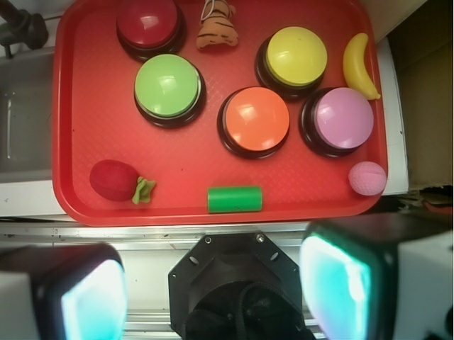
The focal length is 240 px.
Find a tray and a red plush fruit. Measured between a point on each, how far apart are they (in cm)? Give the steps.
Tray: at (100, 125), depth ≈ 28.3 cm
Red plush fruit: at (114, 178), depth ≈ 24.6 cm
Gap in the image plane ≈ 7.3 cm
Depth gap = 28.3 - 24.6 = 3.7 cm
Straight-line distance = √(gap in the image plane² + depth gap²) = √(7.3² + 3.7²) = 8.2 cm
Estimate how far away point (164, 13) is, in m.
0.26
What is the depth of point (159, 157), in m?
0.28
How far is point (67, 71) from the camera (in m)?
0.28
